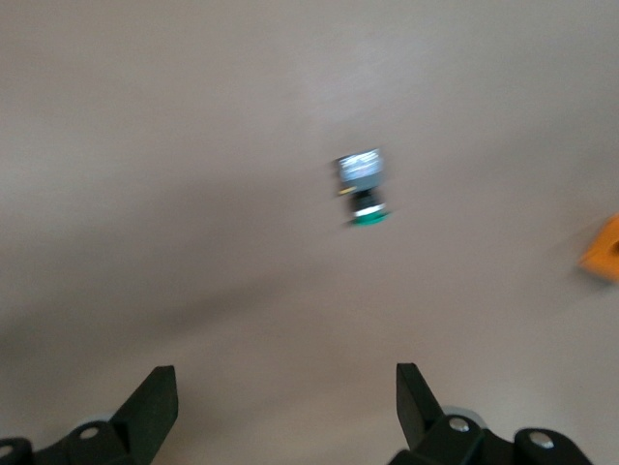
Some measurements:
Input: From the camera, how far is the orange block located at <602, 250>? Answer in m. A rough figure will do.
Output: 0.45 metres
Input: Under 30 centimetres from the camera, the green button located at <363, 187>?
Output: No
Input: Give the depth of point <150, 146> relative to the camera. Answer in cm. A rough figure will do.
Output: 40 centimetres
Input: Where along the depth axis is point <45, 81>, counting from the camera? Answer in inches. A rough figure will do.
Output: 15 inches
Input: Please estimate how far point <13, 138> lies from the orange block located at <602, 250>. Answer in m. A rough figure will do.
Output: 0.67 metres
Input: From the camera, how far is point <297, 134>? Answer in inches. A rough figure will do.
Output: 16 inches
